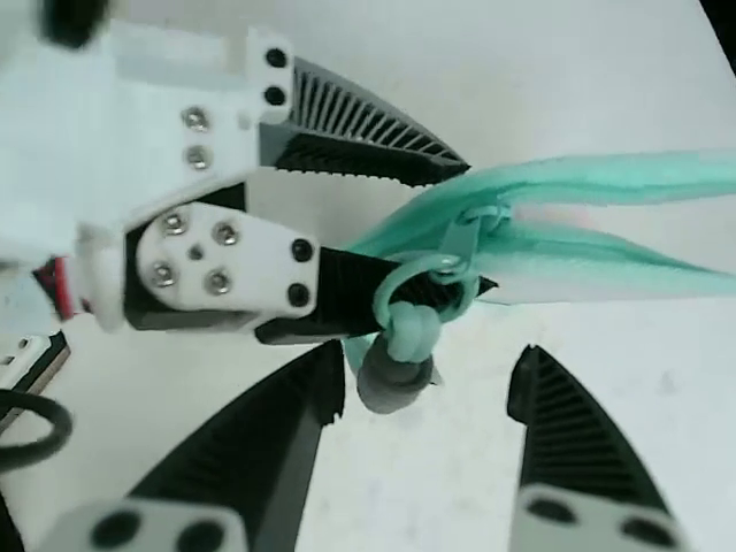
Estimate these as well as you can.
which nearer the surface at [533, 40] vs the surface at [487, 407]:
The surface at [487, 407]
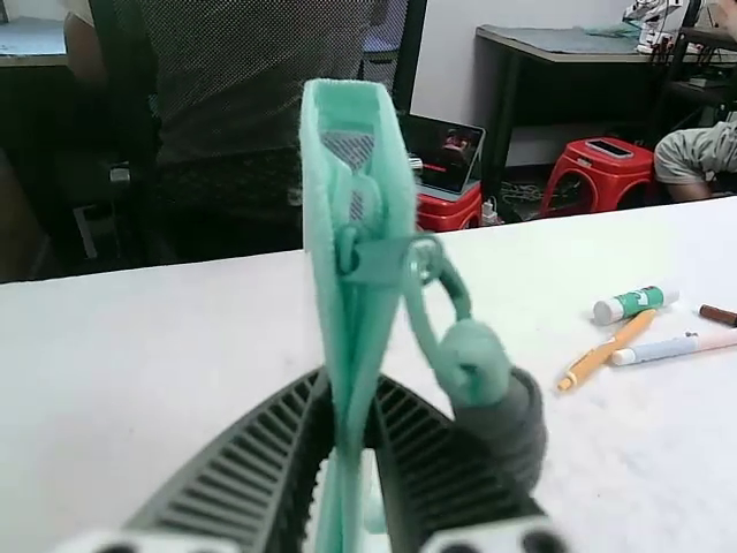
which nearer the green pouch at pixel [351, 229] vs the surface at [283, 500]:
The surface at [283, 500]
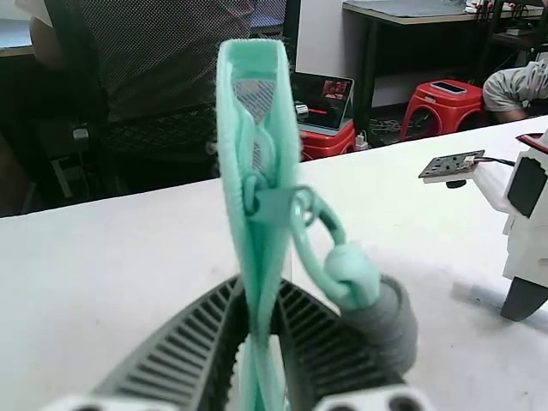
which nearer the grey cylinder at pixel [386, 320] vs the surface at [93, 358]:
The grey cylinder at pixel [386, 320]
